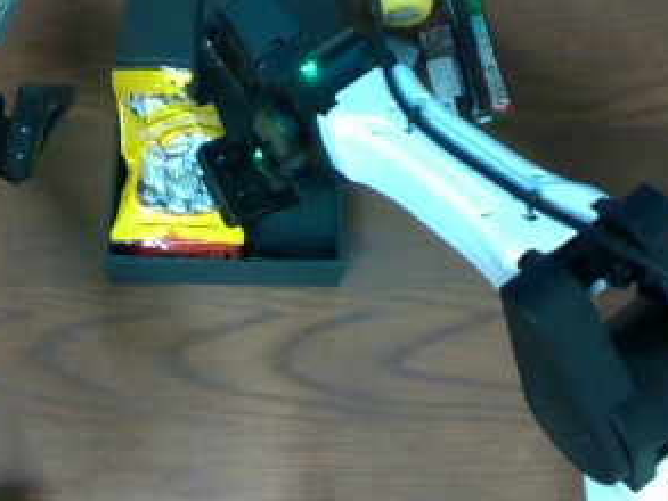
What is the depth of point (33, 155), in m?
0.694
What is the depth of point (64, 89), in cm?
72.3
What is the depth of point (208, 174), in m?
0.779
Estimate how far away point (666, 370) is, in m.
0.496
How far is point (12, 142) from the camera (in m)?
0.685
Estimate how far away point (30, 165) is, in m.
0.698
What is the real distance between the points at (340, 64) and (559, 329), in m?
0.231
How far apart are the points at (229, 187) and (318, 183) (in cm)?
7.4
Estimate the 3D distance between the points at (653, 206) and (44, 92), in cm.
38.8
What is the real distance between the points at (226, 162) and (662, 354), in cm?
37.5
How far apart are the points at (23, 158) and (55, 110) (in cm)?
6.1
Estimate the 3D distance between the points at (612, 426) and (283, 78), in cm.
28.0
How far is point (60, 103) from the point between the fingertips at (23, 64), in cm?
4.8
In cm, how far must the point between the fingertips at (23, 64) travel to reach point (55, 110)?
5.2
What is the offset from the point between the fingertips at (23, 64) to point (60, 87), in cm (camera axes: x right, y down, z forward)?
3.5, 2.1, -4.1
